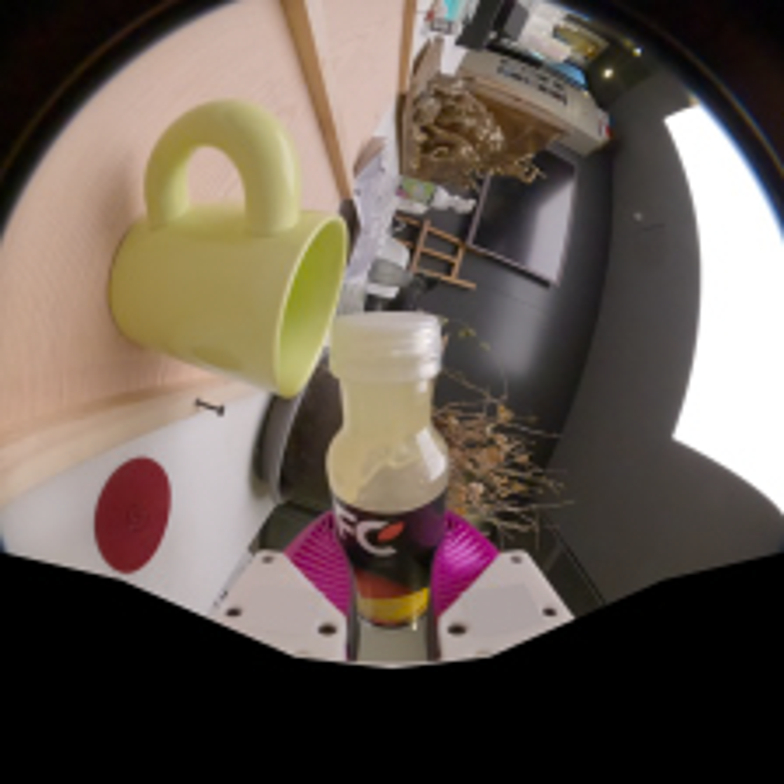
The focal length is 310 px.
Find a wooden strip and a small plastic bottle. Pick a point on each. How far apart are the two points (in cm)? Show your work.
Wooden strip: at (145, 414), depth ≈ 12.0 cm
Small plastic bottle: at (386, 467), depth ≈ 9.3 cm
Offset across the image ≈ 12.9 cm
Depth offset = 12.0 - 9.3 = 2.7 cm
Distance = √(offset across the image² + depth offset²) = √(12.9² + 2.7²) = 13.2 cm
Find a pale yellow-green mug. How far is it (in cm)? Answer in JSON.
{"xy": [250, 292], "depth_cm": 8.2}
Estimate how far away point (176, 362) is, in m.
0.161
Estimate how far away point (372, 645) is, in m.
2.601
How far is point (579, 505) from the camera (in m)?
2.098
